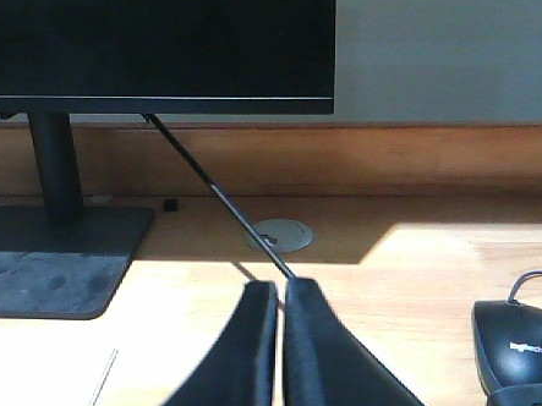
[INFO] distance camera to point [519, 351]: 40.9 centimeters.
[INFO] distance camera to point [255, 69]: 44.6 centimeters.
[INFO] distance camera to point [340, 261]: 56.2 centimeters.
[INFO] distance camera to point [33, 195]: 71.3 centimeters.
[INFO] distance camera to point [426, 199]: 65.7 centimeters.
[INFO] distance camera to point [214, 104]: 46.1 centimeters.
